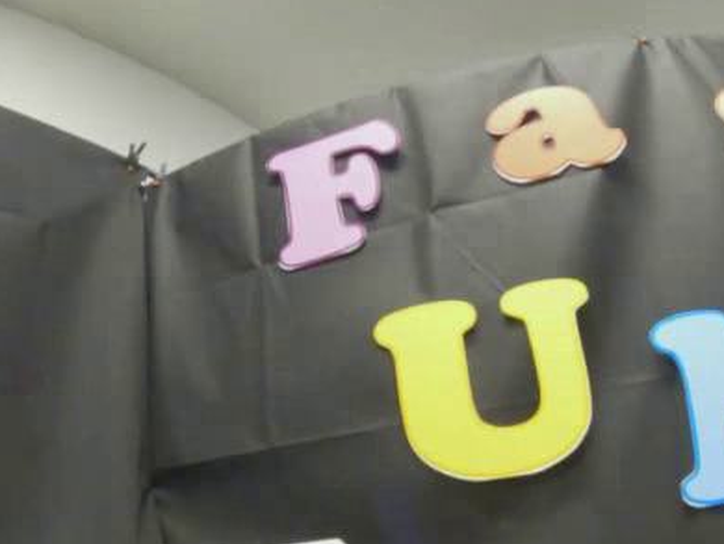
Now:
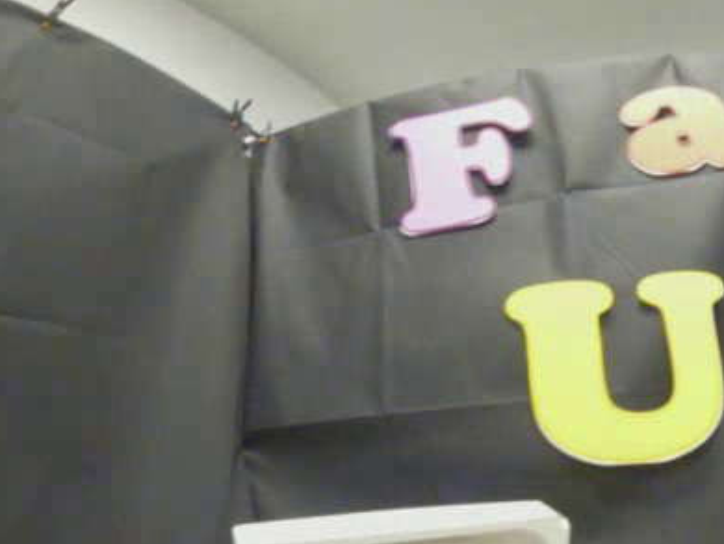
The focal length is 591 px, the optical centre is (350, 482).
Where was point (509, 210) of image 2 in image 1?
[378, 235]
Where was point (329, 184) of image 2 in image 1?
[215, 224]
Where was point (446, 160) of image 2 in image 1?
[319, 190]
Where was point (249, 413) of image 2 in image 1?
[153, 455]
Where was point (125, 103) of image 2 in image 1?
[15, 166]
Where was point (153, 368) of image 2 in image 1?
[55, 421]
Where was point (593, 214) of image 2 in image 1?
[459, 230]
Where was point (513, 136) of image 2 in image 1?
[381, 159]
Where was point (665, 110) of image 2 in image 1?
[531, 114]
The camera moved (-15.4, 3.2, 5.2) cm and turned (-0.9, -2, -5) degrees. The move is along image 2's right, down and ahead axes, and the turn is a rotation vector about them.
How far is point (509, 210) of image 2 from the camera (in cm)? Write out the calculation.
Same point in image 1: (378, 235)
Lens distortion: too large to triangulate
Depth by eye ~ 92.6 cm
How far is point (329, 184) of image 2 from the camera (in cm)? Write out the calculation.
Same point in image 1: (215, 224)
Lens distortion: too large to triangulate
Depth by eye ~ 111.5 cm
